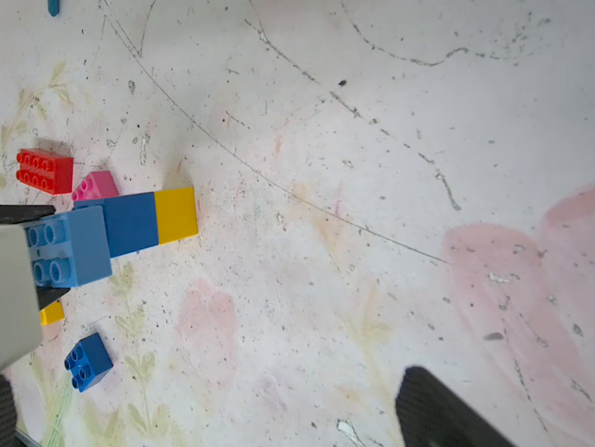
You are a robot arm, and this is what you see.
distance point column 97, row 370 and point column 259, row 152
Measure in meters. 0.230 meters or so.
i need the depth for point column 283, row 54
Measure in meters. About 0.229 meters.
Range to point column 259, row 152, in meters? Maybe 0.246 meters.
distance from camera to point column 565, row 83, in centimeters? I'd estimate 18.3 centimeters.
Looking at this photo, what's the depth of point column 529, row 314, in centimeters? Close to 20.3 centimeters.
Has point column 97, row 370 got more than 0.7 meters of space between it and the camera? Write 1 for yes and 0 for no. 0
